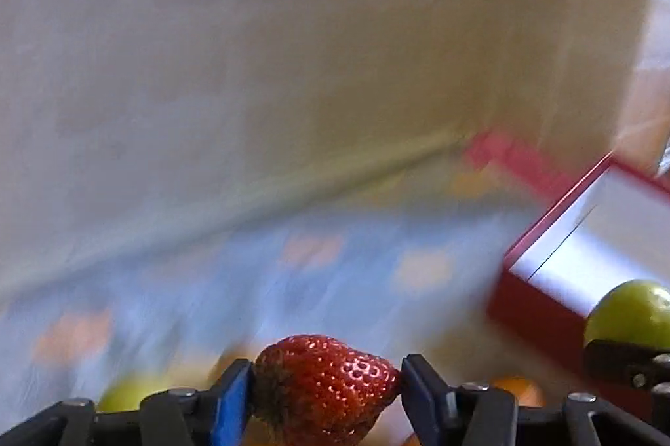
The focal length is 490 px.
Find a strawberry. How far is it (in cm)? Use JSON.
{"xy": [320, 394], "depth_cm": 13.0}
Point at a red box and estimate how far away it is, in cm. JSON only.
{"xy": [619, 226], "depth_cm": 42.5}
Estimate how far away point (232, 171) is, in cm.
40.8
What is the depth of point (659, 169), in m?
0.571
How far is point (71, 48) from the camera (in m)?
0.269
